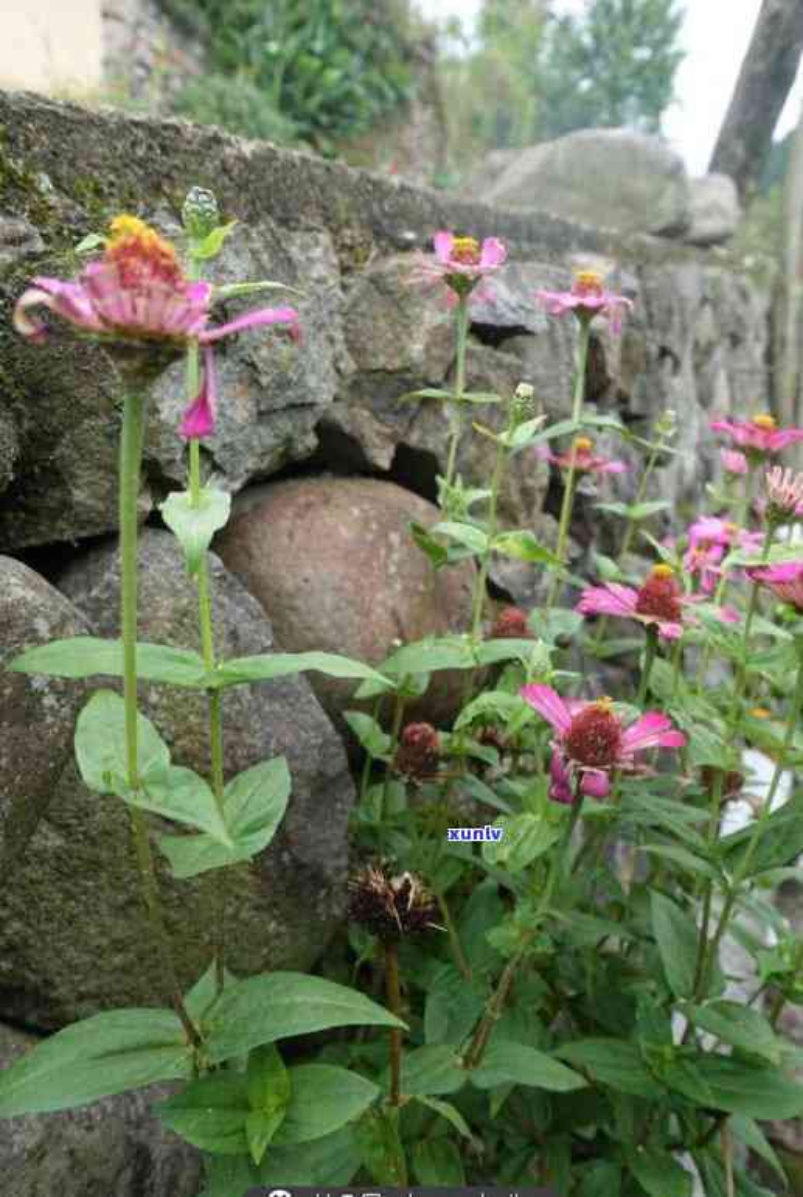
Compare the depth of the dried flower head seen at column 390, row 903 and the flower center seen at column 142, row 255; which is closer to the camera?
The flower center
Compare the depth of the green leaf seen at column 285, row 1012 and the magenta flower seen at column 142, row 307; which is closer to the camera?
The magenta flower
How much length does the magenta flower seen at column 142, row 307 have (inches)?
2.5 inches
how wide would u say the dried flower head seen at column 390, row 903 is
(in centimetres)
3.1 centimetres
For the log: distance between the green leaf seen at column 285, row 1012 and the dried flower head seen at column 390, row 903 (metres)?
0.055 metres
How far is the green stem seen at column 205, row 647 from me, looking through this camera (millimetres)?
385 millimetres
